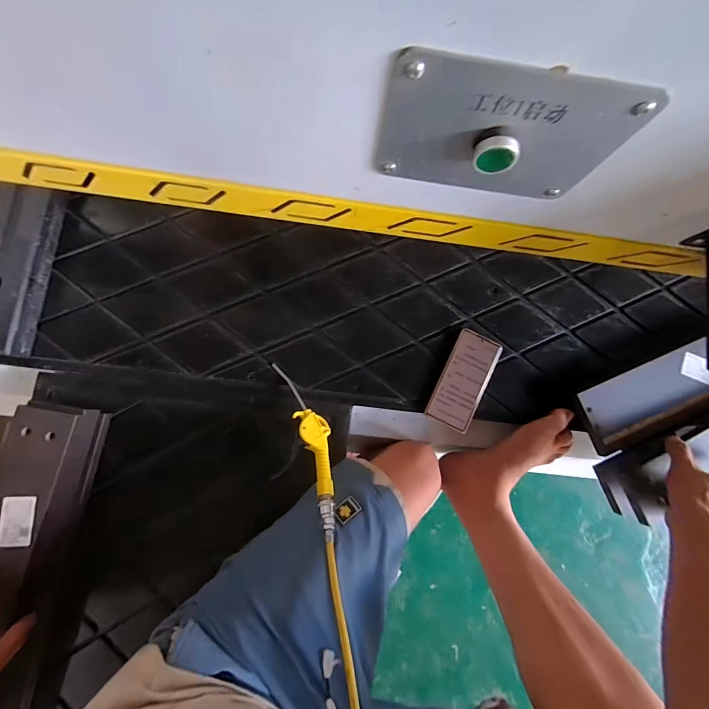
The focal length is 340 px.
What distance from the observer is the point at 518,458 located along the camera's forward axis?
1.796ft

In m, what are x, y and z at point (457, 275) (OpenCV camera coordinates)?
(0.184, -0.140, 0.611)

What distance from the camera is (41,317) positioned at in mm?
546

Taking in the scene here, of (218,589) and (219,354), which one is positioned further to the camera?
(219,354)

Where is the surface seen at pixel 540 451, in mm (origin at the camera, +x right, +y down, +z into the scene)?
(305, 159, 565)

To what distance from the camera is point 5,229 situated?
0.518 meters

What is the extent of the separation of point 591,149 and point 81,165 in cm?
41.8

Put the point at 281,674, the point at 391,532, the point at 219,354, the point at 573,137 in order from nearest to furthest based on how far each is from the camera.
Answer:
1. the point at 573,137
2. the point at 281,674
3. the point at 391,532
4. the point at 219,354

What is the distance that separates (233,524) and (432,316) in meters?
0.463

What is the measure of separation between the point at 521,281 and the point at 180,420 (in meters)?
0.625

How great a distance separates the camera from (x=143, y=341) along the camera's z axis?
560mm

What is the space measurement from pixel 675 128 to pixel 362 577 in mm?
535

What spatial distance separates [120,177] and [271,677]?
20.53 inches

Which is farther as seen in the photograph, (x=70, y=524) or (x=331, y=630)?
(x=70, y=524)

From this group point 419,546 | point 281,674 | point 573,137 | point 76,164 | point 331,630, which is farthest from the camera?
point 419,546

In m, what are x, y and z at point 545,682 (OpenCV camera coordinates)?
(0.212, 0.363, 0.380)

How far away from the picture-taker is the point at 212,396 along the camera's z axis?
1.823 ft

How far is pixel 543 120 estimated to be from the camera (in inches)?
8.17

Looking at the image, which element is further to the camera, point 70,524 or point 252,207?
point 70,524

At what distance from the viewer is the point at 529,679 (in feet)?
1.287

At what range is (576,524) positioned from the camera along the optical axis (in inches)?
54.72

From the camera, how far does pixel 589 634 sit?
15.40 inches

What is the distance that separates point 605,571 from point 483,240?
1591 millimetres
